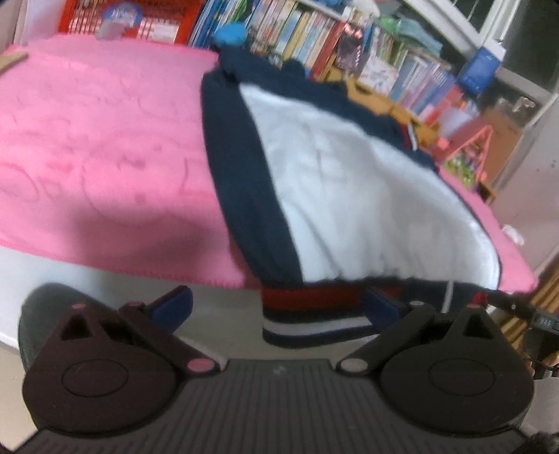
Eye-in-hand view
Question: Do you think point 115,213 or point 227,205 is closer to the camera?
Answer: Point 115,213

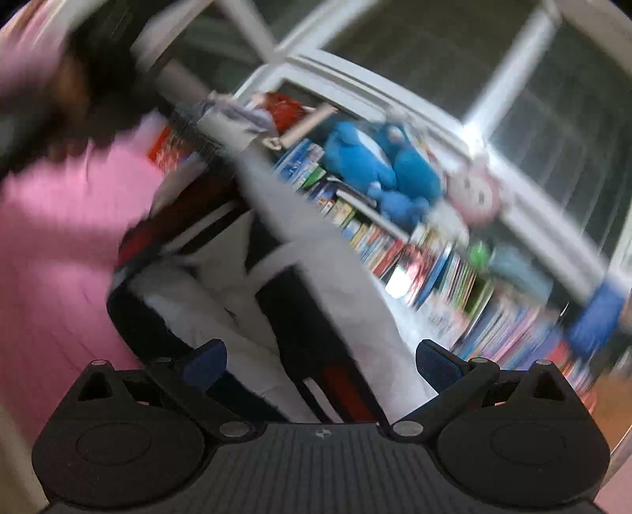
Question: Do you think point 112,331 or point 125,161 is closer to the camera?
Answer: Point 112,331

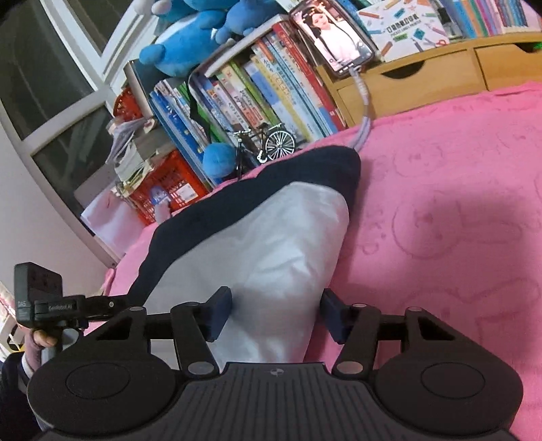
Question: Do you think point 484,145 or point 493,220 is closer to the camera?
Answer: Point 493,220

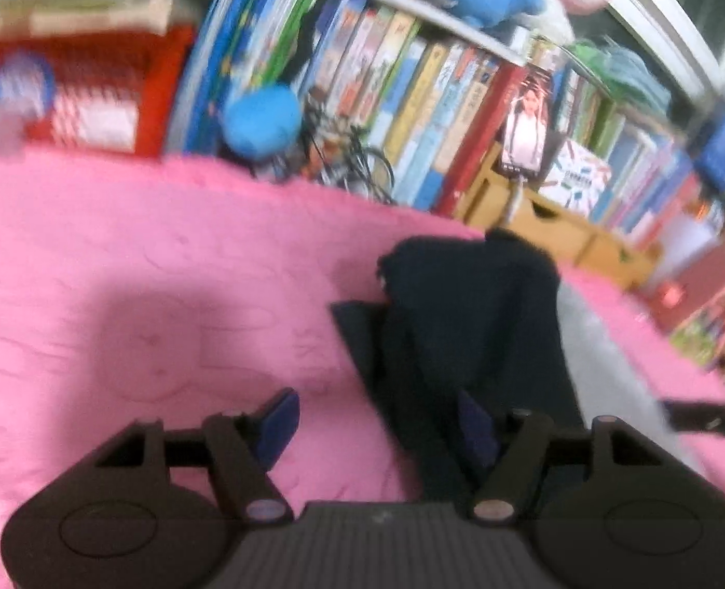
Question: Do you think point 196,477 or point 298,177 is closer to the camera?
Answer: Point 196,477

